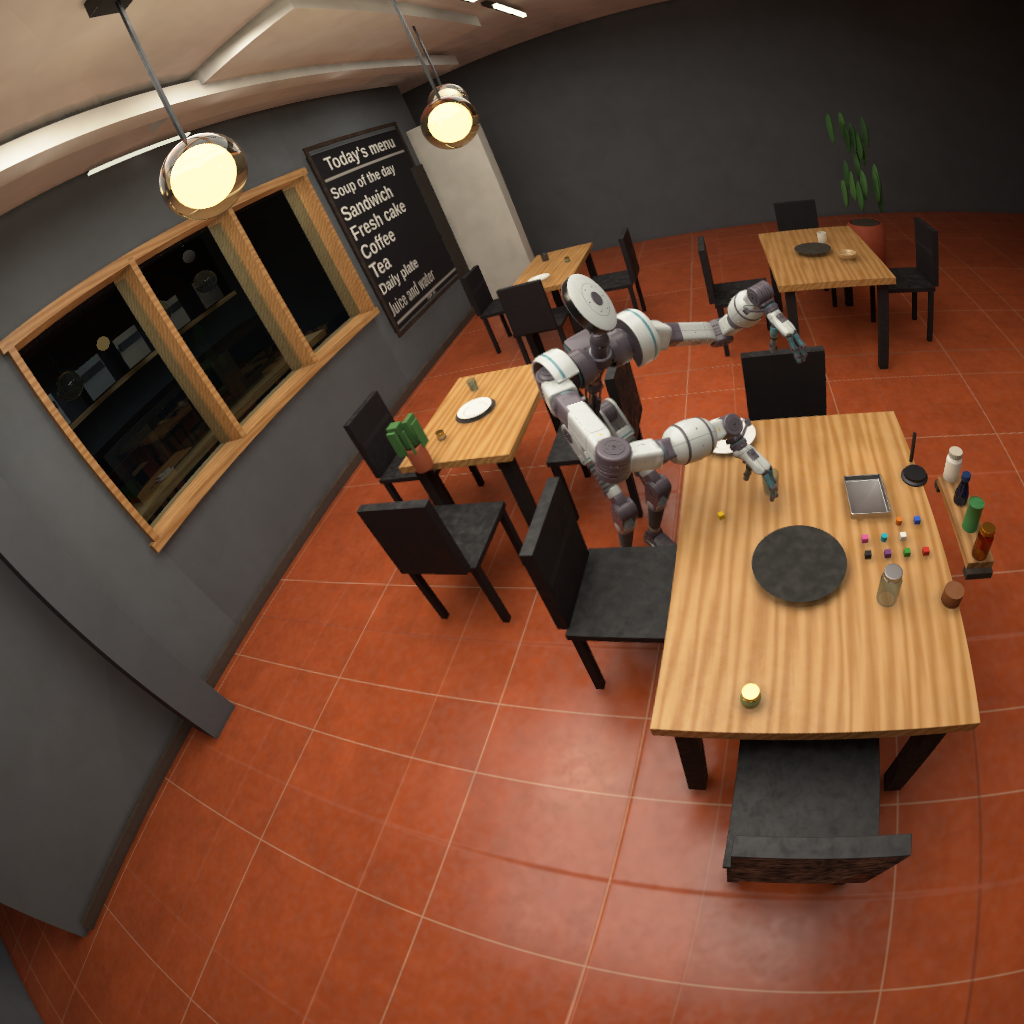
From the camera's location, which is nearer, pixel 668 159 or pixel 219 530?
pixel 219 530

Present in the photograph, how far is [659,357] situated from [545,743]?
3.33m

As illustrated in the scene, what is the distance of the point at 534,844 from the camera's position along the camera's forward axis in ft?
6.12

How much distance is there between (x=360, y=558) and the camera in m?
3.73

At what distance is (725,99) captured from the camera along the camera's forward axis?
16.806 feet

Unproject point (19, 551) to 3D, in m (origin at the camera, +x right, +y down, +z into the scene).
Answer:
(-2.498, 0.200, 1.868)

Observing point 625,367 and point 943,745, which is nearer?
point 943,745

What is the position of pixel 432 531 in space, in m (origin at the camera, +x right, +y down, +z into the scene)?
(-0.351, 0.086, 2.325)

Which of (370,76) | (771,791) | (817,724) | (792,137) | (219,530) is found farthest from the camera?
(792,137)

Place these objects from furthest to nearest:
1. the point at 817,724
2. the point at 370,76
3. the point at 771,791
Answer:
the point at 370,76 > the point at 771,791 > the point at 817,724

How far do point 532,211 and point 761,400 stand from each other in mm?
6390

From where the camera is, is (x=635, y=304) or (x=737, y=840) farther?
(x=635, y=304)

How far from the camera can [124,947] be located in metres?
1.79

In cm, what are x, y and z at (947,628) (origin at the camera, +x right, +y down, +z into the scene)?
(126.5, 33.9, 115.4)

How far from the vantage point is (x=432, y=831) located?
80.50 inches

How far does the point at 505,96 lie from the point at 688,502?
280.75 inches

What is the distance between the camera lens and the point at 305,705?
2856 mm

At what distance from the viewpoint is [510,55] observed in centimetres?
544.1

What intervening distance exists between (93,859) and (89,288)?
3674mm

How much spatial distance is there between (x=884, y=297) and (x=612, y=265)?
439.3cm

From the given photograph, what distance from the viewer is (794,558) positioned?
153.2cm

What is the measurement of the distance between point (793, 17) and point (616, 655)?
303.96 inches

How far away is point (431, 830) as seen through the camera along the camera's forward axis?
6.725ft
